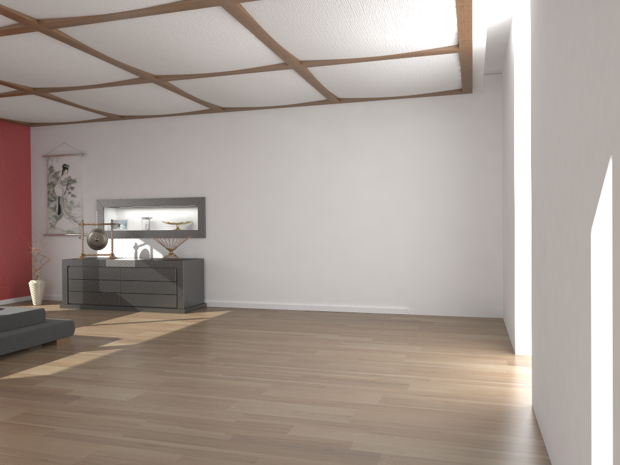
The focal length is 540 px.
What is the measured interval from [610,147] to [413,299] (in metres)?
4.85

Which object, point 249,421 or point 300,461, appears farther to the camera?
point 249,421

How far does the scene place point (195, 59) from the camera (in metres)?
4.27

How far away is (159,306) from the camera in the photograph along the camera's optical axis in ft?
20.6

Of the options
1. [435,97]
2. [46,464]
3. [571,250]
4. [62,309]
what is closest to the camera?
[571,250]

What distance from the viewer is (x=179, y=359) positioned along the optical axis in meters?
4.02

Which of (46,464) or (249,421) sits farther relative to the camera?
(249,421)

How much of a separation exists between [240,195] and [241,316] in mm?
1540

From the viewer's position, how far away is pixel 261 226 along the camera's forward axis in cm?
650

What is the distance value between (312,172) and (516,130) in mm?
2723

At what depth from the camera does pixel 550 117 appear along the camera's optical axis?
220cm

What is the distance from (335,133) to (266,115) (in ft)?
2.94

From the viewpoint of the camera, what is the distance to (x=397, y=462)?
87.9 inches

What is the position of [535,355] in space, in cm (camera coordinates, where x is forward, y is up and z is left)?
(275, -63, -116)

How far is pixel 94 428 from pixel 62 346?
212cm

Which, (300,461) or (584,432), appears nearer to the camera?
(584,432)

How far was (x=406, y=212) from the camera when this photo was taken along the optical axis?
5.99 metres

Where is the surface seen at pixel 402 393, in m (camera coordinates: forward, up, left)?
(3.16, -0.95, -0.54)

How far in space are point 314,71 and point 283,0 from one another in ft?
5.04

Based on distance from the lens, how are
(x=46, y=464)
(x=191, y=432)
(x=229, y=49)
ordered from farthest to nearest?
(x=229, y=49)
(x=191, y=432)
(x=46, y=464)

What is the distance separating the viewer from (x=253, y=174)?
21.4 feet

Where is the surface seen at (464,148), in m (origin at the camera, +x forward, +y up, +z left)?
(5.81, 0.91, -1.67)

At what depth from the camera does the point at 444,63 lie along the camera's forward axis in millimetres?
4578
